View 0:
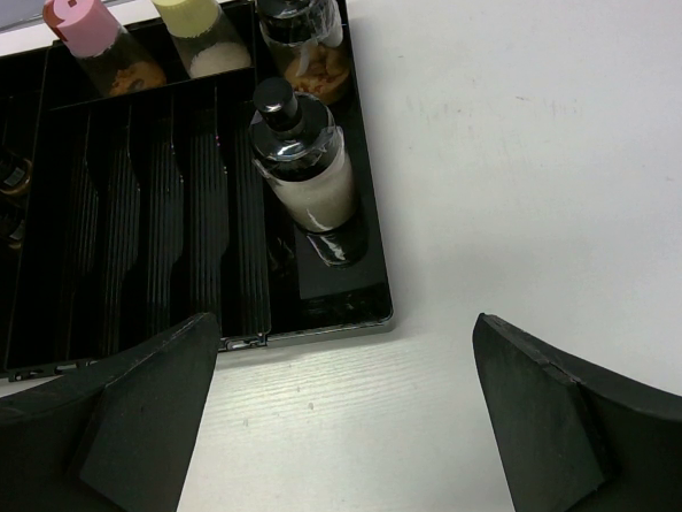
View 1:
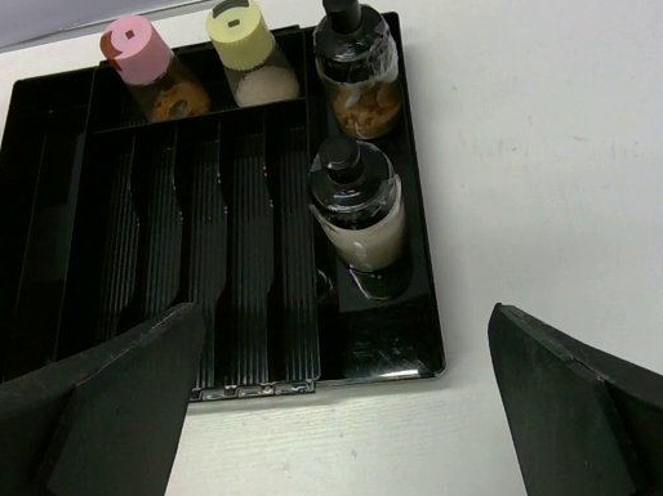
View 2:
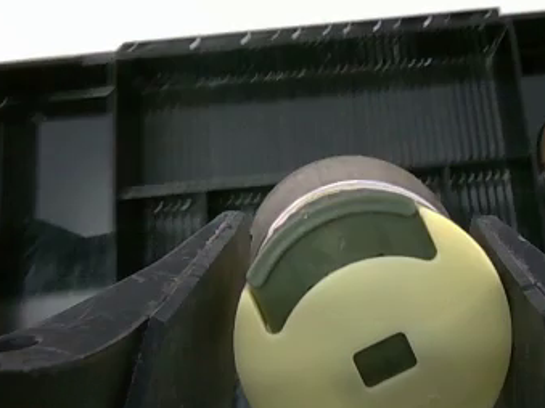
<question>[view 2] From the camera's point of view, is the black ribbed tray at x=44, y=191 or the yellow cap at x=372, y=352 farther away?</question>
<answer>The black ribbed tray</answer>
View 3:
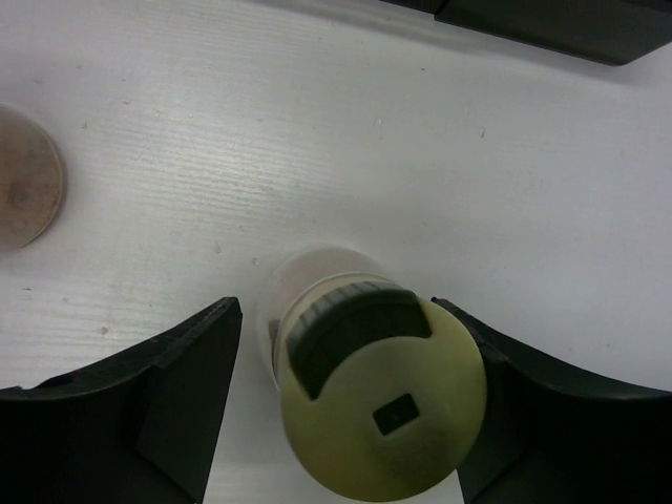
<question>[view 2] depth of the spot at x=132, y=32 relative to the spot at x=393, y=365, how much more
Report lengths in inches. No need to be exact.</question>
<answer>12 in</answer>
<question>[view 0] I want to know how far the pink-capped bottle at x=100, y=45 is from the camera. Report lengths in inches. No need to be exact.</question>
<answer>15 in</answer>
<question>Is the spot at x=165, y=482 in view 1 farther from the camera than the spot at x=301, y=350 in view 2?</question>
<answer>Yes</answer>
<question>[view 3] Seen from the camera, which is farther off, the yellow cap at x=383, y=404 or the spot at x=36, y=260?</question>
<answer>The spot at x=36, y=260</answer>
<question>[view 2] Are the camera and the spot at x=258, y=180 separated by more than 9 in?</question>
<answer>Yes</answer>
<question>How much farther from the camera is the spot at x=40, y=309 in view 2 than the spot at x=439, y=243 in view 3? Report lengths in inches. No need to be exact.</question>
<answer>7 in</answer>
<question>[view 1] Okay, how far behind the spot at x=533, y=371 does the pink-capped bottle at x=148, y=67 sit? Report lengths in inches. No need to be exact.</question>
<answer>13 in</answer>
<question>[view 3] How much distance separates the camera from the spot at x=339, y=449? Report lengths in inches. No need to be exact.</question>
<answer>3 in</answer>
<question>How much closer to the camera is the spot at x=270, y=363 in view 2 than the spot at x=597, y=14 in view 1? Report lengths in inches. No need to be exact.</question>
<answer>15 in</answer>
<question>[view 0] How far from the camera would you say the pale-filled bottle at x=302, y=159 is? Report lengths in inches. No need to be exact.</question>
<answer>11 in</answer>
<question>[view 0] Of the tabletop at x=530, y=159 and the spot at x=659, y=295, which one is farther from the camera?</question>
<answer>The tabletop at x=530, y=159</answer>
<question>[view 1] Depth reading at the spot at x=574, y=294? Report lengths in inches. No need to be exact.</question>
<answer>15 in</answer>
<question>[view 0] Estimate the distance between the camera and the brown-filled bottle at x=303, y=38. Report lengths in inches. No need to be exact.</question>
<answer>14 in</answer>
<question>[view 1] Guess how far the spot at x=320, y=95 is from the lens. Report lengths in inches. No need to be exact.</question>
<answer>19 in</answer>
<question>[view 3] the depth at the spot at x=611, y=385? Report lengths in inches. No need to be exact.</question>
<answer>3 in</answer>
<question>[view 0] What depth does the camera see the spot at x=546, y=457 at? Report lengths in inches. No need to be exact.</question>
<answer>4 in</answer>
